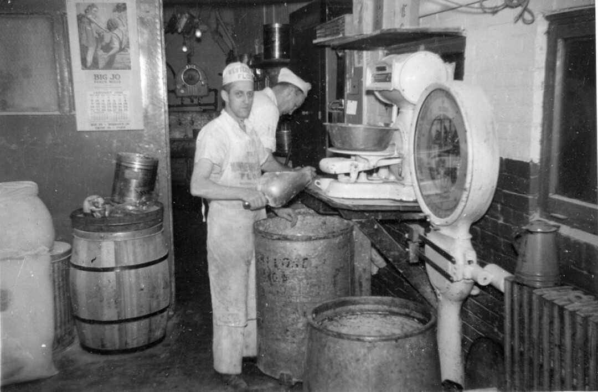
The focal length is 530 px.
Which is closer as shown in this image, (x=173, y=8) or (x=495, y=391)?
(x=495, y=391)

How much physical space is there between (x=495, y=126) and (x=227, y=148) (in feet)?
5.63

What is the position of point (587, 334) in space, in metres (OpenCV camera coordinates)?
(0.93, 0.45, 1.71)

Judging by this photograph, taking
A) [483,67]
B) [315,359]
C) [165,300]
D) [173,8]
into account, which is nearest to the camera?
[315,359]

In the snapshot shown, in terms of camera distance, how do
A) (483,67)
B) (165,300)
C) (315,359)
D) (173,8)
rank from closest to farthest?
1. (315,359)
2. (483,67)
3. (165,300)
4. (173,8)

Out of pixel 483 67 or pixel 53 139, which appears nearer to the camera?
pixel 483 67

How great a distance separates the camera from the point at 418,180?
2514 millimetres

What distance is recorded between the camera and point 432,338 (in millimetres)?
2053

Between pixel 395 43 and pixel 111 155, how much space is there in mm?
2496

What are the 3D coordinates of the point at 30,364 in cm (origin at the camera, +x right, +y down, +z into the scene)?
(-176, 110, 346)

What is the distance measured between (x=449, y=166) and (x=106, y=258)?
2.51m

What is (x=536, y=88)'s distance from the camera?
2.30 m

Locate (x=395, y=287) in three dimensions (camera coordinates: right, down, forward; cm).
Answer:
(74, 70, 408)

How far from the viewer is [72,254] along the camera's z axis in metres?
3.81

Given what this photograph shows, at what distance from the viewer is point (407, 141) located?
276cm

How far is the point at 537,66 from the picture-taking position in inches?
89.9

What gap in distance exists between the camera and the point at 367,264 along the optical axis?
3008mm

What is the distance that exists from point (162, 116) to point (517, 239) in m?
3.21

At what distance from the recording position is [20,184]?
377 centimetres

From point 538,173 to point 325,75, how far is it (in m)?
2.70

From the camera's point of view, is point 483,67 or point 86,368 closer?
point 483,67

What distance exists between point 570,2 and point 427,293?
4.75 feet

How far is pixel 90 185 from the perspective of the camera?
447 cm
